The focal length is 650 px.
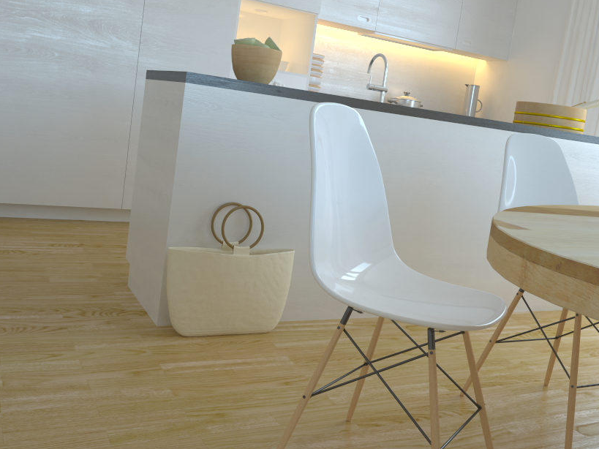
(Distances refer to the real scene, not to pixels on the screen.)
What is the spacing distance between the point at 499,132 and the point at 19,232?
259 cm

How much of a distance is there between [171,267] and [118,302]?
0.47 metres

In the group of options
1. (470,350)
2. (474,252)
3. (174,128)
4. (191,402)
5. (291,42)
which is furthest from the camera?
(291,42)

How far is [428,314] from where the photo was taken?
4.89 ft

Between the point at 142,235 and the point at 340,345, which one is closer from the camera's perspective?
the point at 340,345

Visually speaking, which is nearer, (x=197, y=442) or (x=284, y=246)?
(x=197, y=442)

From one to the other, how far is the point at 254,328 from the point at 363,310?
117 cm

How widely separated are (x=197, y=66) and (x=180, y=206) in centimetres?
198

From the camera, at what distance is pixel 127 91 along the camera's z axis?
3.98m

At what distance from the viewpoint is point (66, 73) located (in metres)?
3.80

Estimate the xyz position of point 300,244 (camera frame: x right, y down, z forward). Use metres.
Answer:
(0.01, 0.08, 2.67)

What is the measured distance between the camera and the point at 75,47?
12.4ft

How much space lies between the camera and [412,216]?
2.90 m

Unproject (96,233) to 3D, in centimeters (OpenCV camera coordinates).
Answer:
(-118, 5, 381)

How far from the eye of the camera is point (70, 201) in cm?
398

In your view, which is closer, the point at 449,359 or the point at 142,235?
the point at 449,359

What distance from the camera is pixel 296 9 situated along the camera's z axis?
437 centimetres

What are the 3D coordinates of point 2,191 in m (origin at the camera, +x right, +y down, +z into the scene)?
(-1.71, -0.20, 3.80)

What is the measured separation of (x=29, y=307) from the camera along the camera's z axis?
2.50m

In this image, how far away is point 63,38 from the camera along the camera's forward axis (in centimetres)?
375

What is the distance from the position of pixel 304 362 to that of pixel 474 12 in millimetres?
3976

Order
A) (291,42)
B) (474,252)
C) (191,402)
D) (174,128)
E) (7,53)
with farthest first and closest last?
(291,42), (7,53), (474,252), (174,128), (191,402)

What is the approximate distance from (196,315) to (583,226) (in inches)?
59.6
